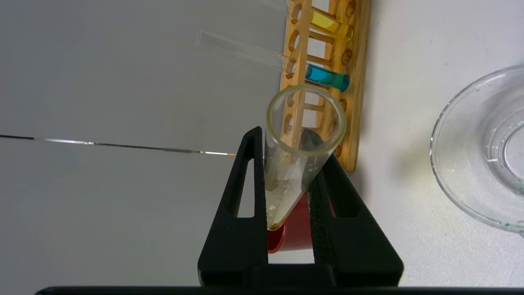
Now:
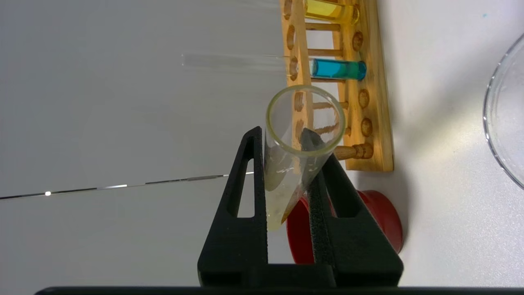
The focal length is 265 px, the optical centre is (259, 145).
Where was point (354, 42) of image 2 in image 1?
[343, 57]
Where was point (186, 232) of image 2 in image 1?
[151, 200]
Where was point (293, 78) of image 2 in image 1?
[288, 77]
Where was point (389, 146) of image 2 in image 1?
[354, 150]
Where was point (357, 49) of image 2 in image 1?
[344, 63]
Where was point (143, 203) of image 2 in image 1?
[112, 165]
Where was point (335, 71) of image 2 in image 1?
[322, 77]
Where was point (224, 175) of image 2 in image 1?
[198, 152]
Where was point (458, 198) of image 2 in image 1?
[400, 200]
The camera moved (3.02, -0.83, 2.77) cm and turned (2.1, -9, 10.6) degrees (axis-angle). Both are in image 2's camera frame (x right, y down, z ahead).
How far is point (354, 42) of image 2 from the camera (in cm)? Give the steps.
In image 1: (343, 57)
Lens distortion: small
Without the rotation = (343, 57) rotated by (-2.1, 9, -10.6) degrees = (372, 44)
Shift in x = 372 − 354 = 18 px
Pixels from centre = 372 − 259 = 113 px
Depth = (focal length × move right − pixels from centre × move ahead) / shift = (265 × 3.02 − 113 × 2.77) / 18 = (800.3 − 313.01) / 18 = 487.29 / 18 = 27.1 cm
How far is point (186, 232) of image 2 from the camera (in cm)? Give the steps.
In image 1: (151, 200)
Lens distortion: small
Without the rotation = (151, 200) rotated by (-2.1, 9, -10.6) degrees = (208, 222)
Shift in x = 208 − 186 = 22 px
Pixels from centre = 208 − 259 = -51 px
Depth = (focal length × move right − pixels from centre × move ahead) / shift = (265 × 3.02 − (-51) × 2.77) / 22 = (800.3 − (-141.27)) / 22 = 941.57 / 22 = 42.8 cm
